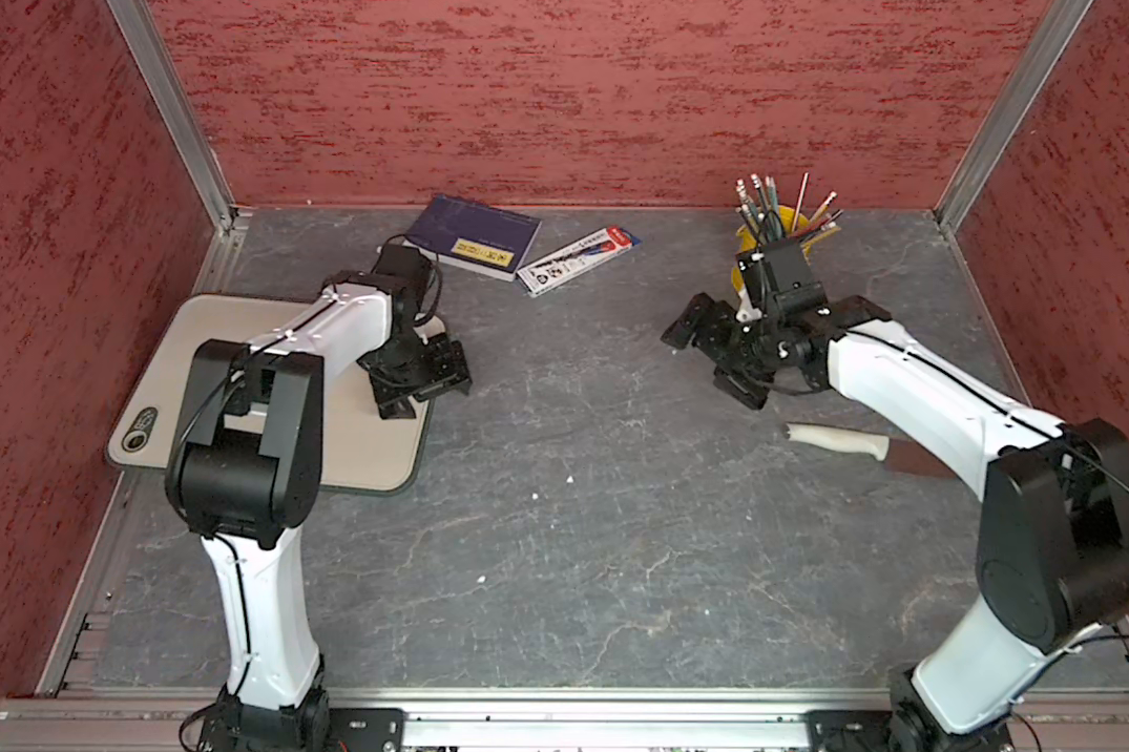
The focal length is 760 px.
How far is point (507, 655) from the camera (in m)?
0.81
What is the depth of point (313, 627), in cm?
83.0
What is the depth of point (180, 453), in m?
0.54
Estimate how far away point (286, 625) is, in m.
0.62
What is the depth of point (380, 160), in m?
1.20
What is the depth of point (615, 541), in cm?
89.5
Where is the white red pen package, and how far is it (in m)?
(596, 249), 1.162 m
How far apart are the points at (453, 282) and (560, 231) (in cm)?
19.1
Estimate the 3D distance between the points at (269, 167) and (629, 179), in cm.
57.7
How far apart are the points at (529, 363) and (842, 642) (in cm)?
49.9
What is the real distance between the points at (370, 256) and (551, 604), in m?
0.59
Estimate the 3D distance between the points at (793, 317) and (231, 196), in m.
0.96
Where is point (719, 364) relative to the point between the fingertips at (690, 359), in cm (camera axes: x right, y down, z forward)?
1.3, -0.5, -10.2
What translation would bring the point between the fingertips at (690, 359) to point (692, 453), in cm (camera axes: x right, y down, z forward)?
1.1, 12.4, 4.6
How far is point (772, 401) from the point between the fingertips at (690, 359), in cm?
16.7
